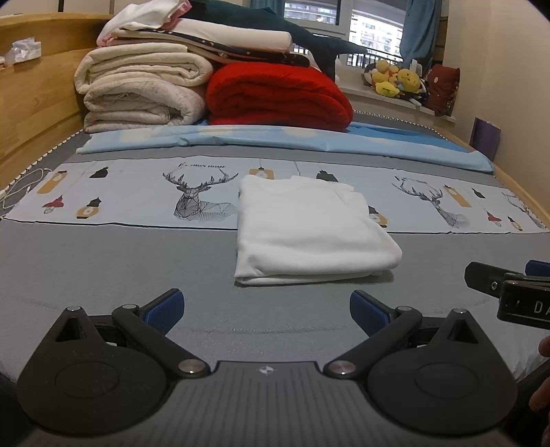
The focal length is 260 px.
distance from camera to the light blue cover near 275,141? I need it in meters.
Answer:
0.782 meters
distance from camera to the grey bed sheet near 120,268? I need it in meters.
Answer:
0.346 meters
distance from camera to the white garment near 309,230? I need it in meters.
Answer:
0.377 meters
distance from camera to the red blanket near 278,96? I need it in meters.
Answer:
0.841 meters
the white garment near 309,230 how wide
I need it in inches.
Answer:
9.1 inches
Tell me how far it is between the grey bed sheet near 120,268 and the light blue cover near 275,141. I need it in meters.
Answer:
0.608 meters
